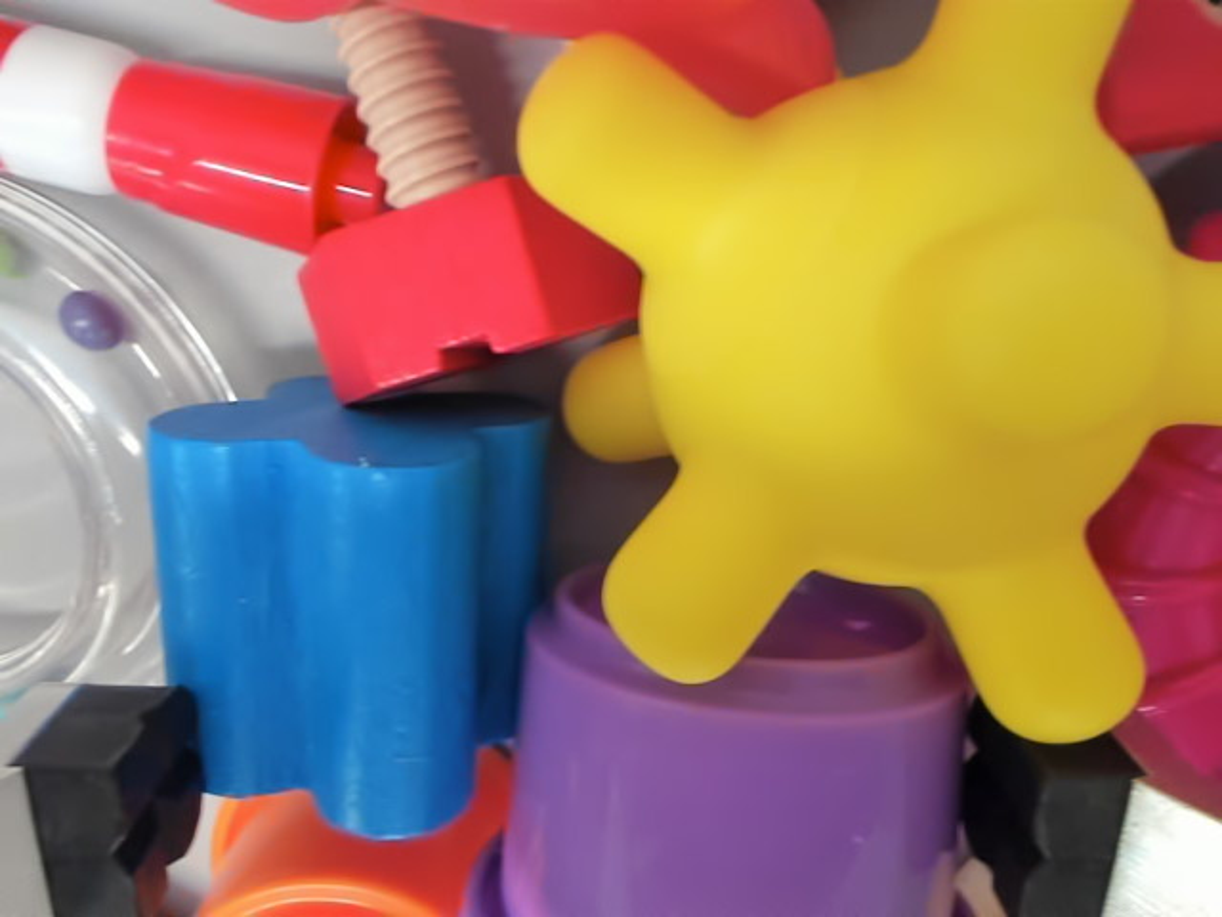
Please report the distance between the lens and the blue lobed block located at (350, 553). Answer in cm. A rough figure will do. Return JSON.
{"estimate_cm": 9}
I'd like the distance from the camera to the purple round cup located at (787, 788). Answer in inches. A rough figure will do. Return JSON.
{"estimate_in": 4}
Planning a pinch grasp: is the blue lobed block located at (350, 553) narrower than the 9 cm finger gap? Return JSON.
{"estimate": true}
